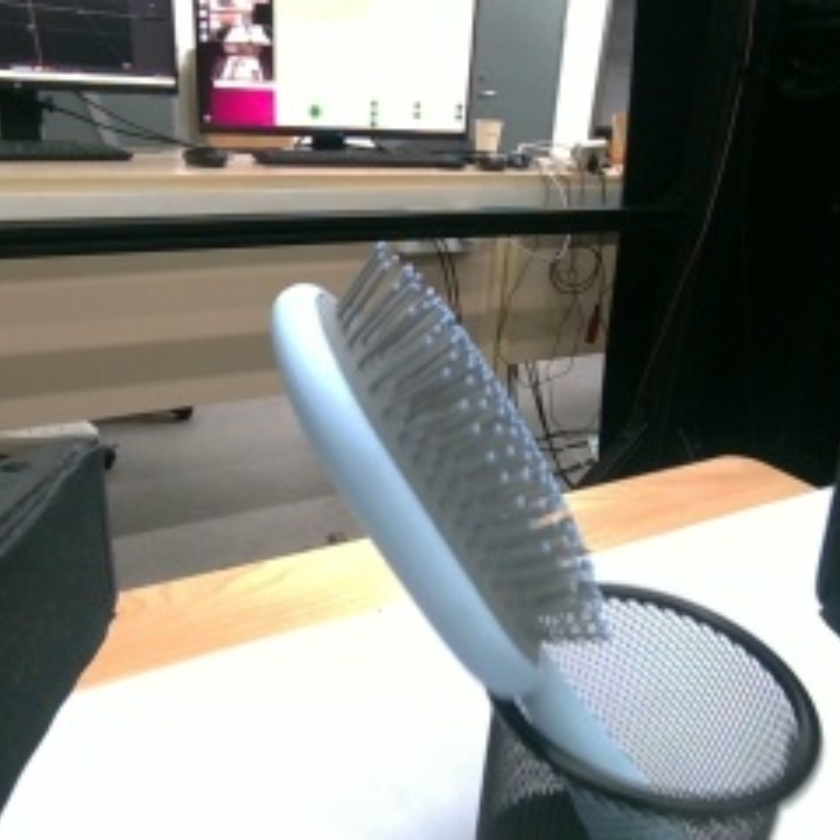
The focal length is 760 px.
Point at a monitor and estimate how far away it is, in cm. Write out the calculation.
Pixel: (327, 71)
Edge pixels: (194, 73), (470, 73)
Size in the image = 470 - 194 = 276 px
Real size ≈ 60.7 cm
Depth = focal length * real size / size in the image = 760 * 60.7 / 276 = 167.1 cm
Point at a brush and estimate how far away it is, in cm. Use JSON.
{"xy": [411, 418], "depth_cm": 16.2}
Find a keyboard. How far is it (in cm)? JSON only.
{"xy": [85, 148], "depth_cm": 142.6}
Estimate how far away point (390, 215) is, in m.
1.11
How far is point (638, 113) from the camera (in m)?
1.28
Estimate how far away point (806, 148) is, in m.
1.32
